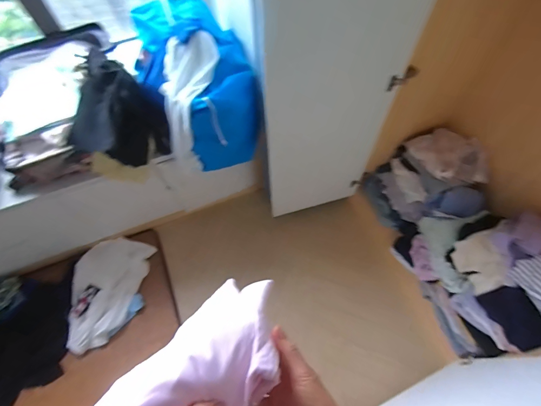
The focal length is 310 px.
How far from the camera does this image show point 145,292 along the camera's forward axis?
1.487 meters

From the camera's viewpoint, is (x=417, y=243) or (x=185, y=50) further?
(x=417, y=243)

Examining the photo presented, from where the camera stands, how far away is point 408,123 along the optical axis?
4.315 feet

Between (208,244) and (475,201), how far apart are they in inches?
47.27

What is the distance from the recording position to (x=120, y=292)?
143.9 cm

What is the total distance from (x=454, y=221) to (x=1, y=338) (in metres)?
1.935

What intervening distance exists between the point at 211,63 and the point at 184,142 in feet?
0.868

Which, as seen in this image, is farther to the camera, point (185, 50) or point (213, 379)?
point (185, 50)

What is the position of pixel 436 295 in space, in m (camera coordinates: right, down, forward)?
(0.678, 0.378, 1.267)

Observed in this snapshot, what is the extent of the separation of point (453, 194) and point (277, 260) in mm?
811

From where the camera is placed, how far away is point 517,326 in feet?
3.305

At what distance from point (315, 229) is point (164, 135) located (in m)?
0.809

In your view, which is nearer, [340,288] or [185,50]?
[185,50]

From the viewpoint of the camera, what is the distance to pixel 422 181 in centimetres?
129.6

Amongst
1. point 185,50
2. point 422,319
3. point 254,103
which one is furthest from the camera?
point 422,319

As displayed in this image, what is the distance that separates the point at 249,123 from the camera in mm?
1139

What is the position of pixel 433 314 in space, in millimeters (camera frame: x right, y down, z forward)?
(671, 461, 1284)

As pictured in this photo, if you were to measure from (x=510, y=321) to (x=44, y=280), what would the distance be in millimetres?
1891

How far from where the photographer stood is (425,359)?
4.054 ft

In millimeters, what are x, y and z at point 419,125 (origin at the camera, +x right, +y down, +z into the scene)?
(632, -328, 1323)

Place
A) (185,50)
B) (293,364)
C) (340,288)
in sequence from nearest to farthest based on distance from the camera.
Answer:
(293,364) → (185,50) → (340,288)

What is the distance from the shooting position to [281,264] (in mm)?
1501

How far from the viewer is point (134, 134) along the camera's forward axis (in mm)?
1056
